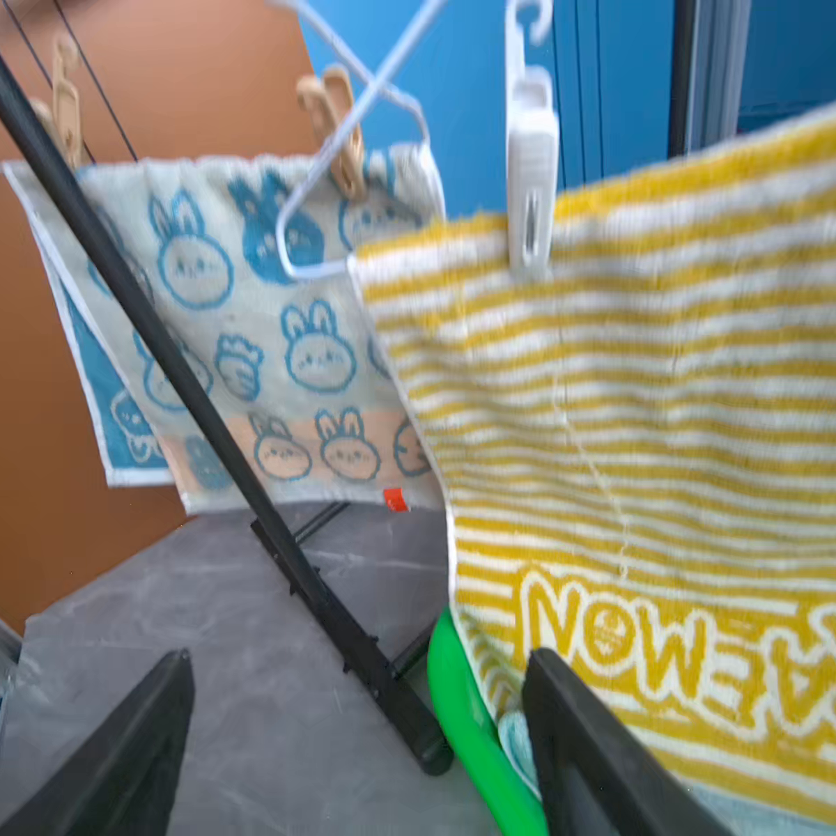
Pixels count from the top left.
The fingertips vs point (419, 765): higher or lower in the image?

higher

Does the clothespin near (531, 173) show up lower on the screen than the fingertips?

no

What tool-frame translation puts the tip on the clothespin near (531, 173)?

right 2 in, up 3 in and forward 4 in

